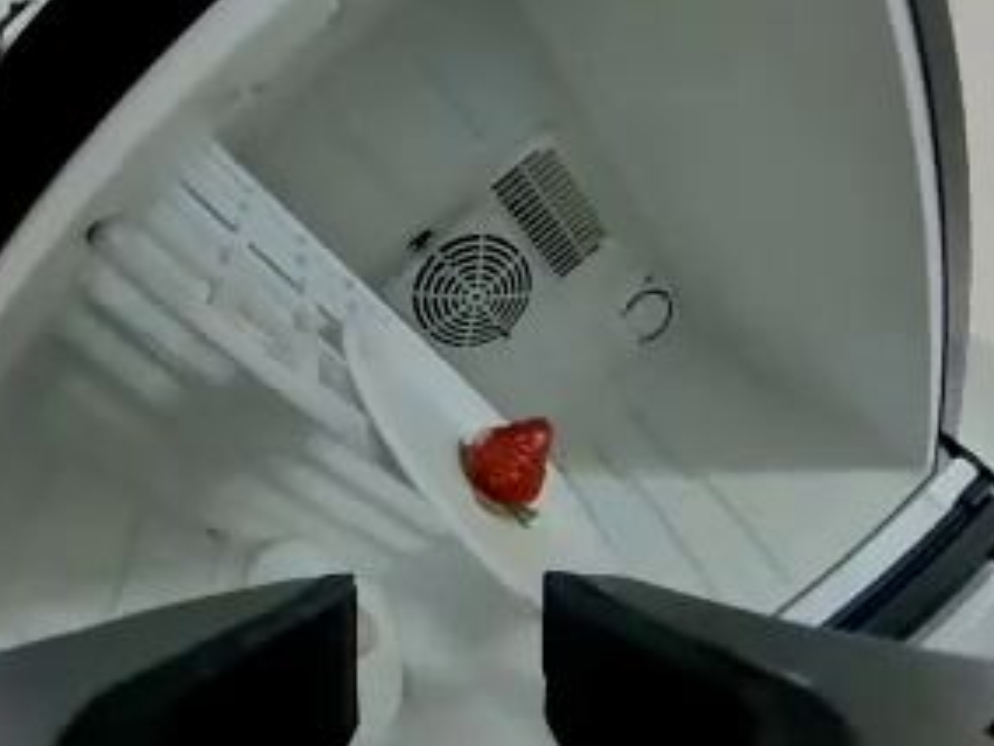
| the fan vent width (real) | 8 centimeters |
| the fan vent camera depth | 34 centimeters |
